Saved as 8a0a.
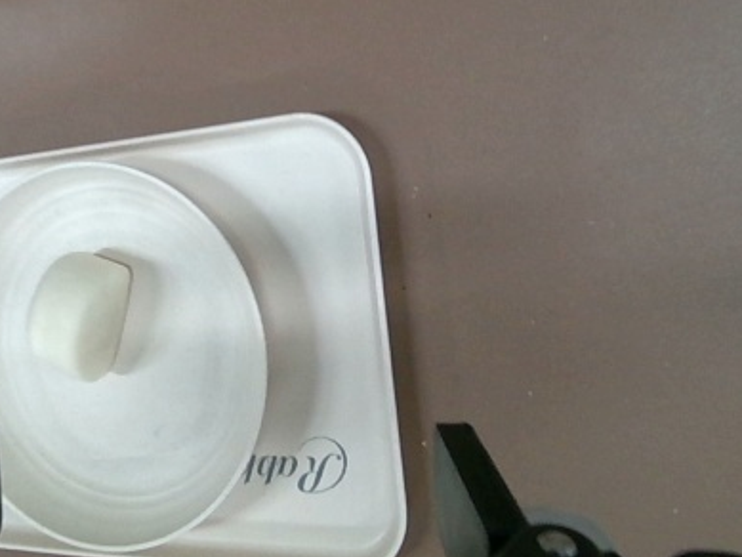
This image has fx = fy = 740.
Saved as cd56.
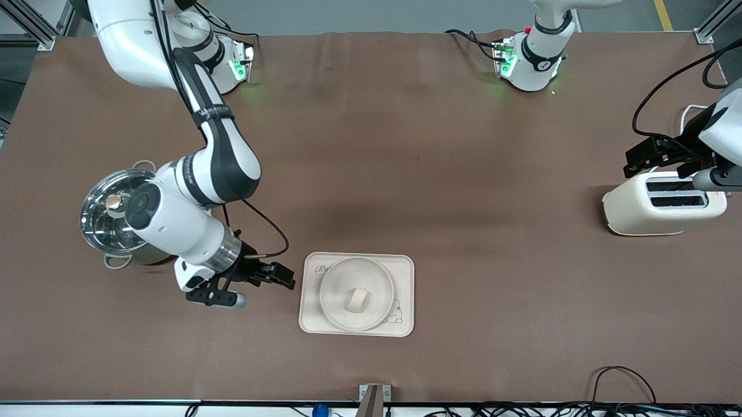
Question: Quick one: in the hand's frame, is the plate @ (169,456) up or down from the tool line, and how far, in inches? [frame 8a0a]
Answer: Relative to where the jaws point in the wrist view, the plate @ (169,456) is 4.6 inches down.

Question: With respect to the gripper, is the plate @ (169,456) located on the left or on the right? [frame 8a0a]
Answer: With respect to the fingers, the plate @ (169,456) is located on the left.

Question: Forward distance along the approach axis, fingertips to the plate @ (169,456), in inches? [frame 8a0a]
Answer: Depth-wise, along the approach, the plate @ (169,456) lies in front of the fingers by 8.4 inches.

